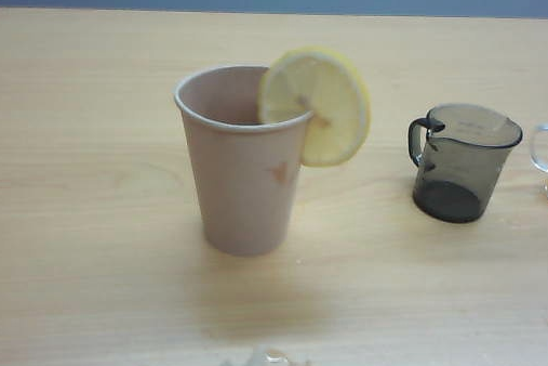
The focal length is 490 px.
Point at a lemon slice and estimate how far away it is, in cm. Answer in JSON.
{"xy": [316, 104], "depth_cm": 24.4}
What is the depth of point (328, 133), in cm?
25.0
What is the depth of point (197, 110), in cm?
27.3
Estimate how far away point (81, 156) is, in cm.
36.9
